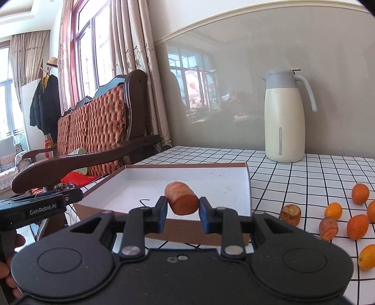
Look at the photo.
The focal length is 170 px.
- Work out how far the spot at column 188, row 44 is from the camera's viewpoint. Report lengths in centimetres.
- ~65.9 centimetres
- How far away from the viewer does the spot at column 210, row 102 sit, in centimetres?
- ~69.6 centimetres
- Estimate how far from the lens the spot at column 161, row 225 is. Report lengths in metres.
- ~0.097 metres
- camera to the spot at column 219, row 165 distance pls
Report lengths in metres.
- ~0.401 metres
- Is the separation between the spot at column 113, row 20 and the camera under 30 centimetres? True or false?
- False
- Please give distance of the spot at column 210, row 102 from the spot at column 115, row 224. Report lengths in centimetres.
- ~68.6 centimetres
